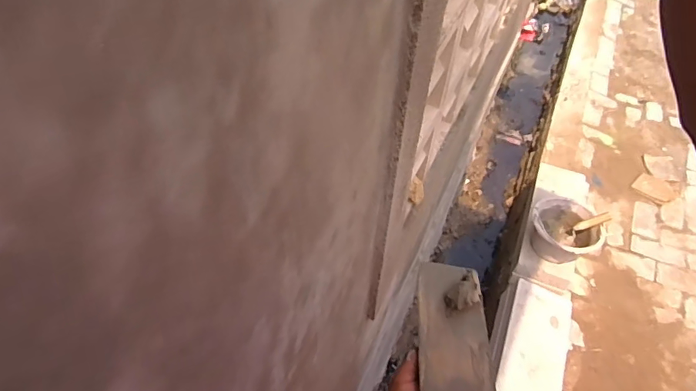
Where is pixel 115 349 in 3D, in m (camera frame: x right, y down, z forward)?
(-0.089, 0.059, 0.171)

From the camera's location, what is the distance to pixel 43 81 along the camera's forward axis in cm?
10.8

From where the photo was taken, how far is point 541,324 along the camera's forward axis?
1394mm

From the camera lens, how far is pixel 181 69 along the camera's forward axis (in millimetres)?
152

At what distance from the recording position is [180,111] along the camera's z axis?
16.0cm

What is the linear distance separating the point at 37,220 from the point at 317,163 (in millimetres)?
203

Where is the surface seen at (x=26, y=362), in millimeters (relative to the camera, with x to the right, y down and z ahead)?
(-95, 49, 132)

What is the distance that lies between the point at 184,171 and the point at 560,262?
1.568 metres

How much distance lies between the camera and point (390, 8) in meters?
0.342

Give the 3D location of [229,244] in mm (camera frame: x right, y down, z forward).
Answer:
(-61, 25, 231)

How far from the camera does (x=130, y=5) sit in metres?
0.124

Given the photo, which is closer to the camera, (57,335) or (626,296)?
(57,335)

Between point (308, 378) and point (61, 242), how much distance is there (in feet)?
1.470

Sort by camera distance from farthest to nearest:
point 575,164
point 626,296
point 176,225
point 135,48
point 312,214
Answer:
point 575,164 > point 626,296 > point 312,214 > point 176,225 > point 135,48

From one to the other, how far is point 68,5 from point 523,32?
2474 mm

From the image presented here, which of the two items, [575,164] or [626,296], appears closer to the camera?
[626,296]

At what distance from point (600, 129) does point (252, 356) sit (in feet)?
7.172

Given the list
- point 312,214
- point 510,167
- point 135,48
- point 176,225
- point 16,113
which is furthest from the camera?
point 510,167

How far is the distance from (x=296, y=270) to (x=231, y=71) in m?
0.200

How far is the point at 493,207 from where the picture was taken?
217.8cm

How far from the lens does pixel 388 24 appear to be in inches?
13.74

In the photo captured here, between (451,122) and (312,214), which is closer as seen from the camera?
(312,214)

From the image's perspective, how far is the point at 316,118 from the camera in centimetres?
28.0
